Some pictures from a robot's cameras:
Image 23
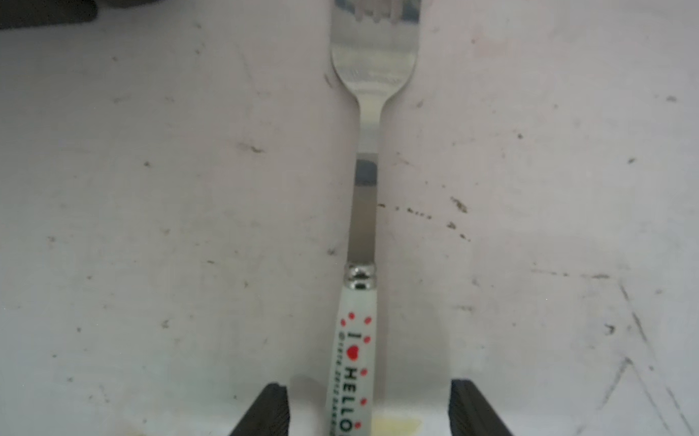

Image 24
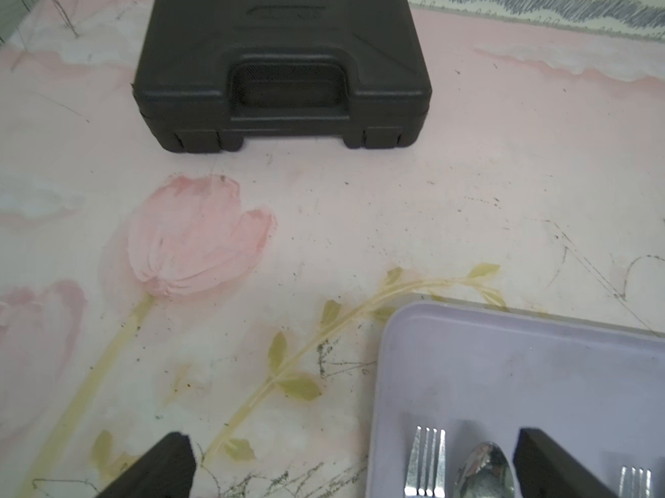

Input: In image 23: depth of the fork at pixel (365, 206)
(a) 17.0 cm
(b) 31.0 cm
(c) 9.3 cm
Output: c
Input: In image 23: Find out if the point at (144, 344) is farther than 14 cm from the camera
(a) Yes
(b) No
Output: b
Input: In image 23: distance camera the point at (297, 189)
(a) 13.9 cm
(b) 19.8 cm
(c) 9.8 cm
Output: c
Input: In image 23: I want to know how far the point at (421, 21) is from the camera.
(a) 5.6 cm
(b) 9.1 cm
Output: b
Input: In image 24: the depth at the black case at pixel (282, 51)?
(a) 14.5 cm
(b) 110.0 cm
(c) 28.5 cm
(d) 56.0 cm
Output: c
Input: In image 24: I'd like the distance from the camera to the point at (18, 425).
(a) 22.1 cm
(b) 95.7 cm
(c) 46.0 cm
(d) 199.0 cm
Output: a
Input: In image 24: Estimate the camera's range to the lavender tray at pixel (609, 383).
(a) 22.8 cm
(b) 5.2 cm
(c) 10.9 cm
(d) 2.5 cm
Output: a
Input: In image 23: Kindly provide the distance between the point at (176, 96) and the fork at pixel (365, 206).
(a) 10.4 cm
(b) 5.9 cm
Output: b
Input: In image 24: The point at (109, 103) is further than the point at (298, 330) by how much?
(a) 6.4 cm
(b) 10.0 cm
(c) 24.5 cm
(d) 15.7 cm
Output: b
